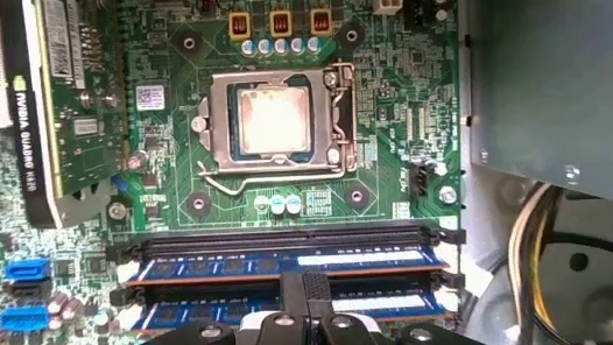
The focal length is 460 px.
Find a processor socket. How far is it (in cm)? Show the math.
Pixel: (281, 125)
Opposite edges: (199, 136), (355, 123)
Size in pixels = √((355 − 199)² + (136 − 123)²) = 157 px
Physical size ≈ 7.3 cm
Distance from the camera = focal length × physical size / size in pixels = 460 × 7.3 / 157 = 21.4 cm
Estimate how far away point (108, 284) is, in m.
0.223
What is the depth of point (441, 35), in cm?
21.3
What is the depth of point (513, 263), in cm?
22.5
